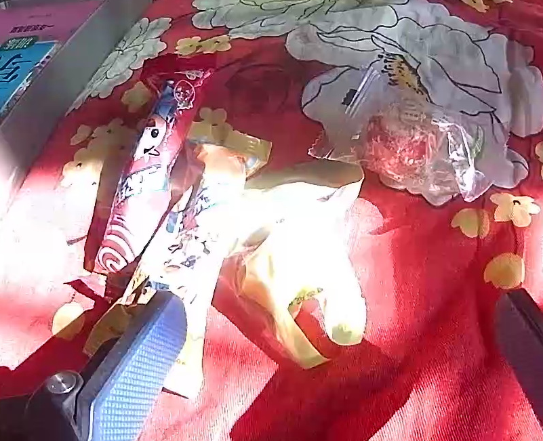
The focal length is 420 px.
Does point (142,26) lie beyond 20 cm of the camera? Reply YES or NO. YES
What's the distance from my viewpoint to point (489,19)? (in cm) 22.9 cm
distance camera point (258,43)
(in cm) 22.2 cm
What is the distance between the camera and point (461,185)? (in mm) 151 mm
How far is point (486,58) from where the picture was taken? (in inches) 7.5 in
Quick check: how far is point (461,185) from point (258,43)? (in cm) 14.0 cm
